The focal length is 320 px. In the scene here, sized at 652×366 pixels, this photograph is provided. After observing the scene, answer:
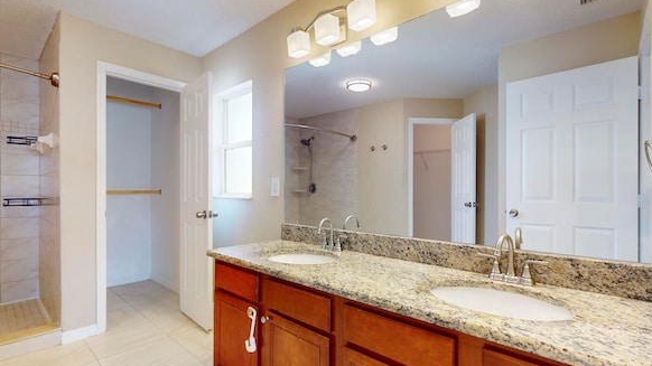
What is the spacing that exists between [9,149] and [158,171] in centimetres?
124

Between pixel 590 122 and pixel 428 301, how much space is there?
33.6 inches

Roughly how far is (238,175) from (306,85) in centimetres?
107

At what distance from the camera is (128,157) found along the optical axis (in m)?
3.73

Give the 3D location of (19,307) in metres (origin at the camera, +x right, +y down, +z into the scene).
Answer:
(-2.78, 1.13, 2.98)

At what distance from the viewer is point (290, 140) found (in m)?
2.20

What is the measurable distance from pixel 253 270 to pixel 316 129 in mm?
1002

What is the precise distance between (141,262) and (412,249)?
352cm

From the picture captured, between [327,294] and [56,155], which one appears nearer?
[327,294]

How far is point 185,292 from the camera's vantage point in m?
2.81

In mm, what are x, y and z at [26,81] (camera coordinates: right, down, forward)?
(-2854, -971, 3161)

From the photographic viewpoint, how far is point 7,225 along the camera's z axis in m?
3.09

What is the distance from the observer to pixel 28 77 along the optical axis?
3.18 metres

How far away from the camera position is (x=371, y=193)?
72.3 inches

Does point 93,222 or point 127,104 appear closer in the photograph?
point 93,222

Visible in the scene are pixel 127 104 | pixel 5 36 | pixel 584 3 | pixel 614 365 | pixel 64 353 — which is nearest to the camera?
pixel 614 365

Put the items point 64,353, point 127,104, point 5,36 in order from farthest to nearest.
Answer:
point 127,104 > point 5,36 > point 64,353

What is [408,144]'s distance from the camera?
5.59ft

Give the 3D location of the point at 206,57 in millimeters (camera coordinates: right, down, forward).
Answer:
(-1094, -1154, 3024)

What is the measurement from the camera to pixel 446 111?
1.56 metres

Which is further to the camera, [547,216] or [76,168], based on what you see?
[76,168]

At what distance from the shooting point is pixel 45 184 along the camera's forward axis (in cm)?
295

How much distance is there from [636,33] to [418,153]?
34.9 inches
